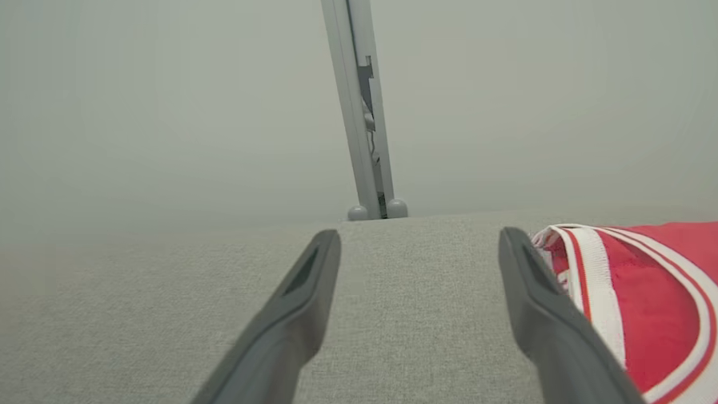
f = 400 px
Measured in 3D, the distance from the spot at (146, 358) to the spot at (427, 292) is 20.0 cm.
Going straight from the spot at (82, 83) to the spot at (266, 31) covers 33.6 cm.
The spot at (266, 31) is at a depth of 64.0 cm.
In this image, the spot at (124, 168) is behind the spot at (146, 358) by roughly 48.9 cm.
The spot at (427, 292) appears at a camera distance of 30.2 cm.
